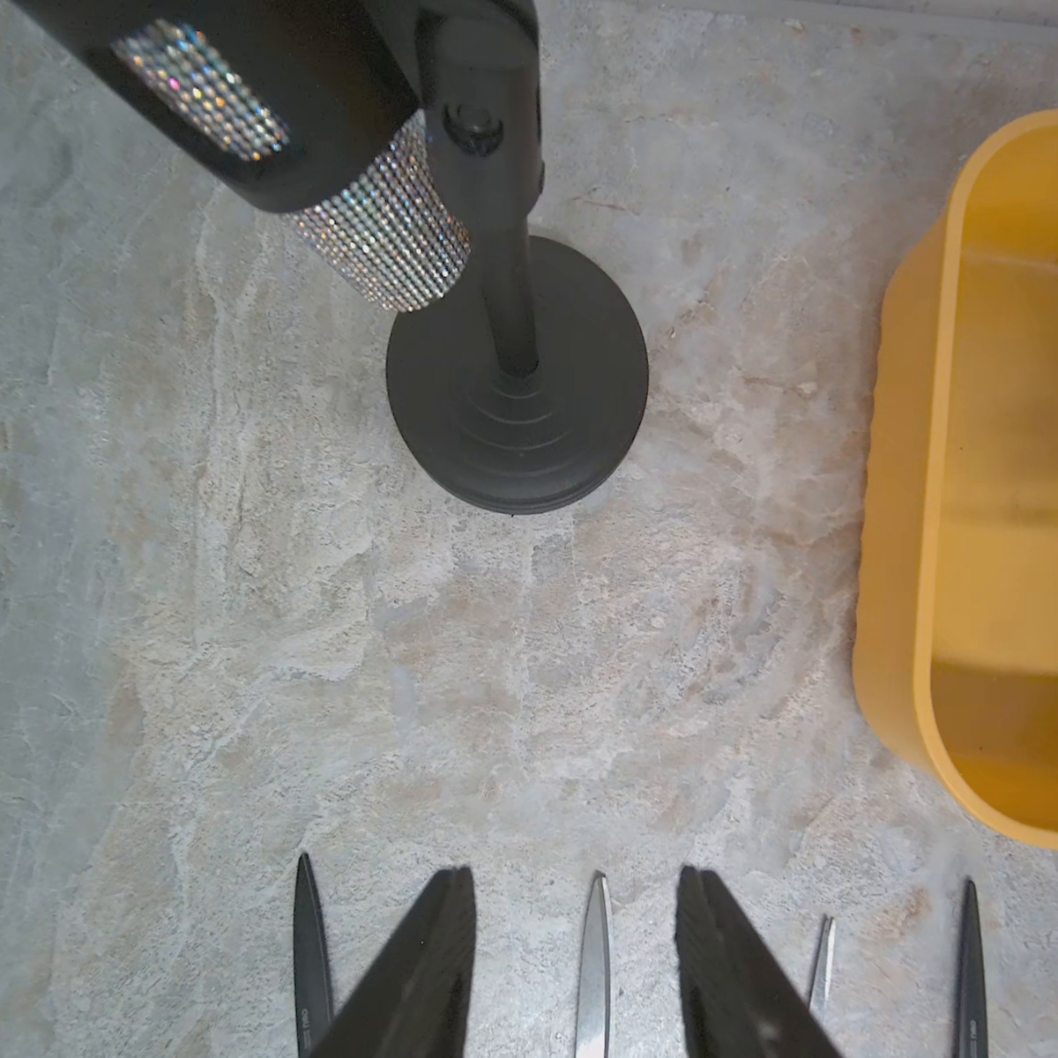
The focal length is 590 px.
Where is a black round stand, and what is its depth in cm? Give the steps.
Pixel: (517, 438)
Edges: (423, 468), (621, 291)
Size in the image = √((621 − 423)² + (468 − 291)²) = 266 px
Real size ≈ 10.4 cm
Depth = focal length × real size ÷ size in the image = 590 × 10.4 ÷ 266 = 23.1 cm
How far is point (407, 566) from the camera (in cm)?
24.6
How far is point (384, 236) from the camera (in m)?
0.133
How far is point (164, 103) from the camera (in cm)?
9.3
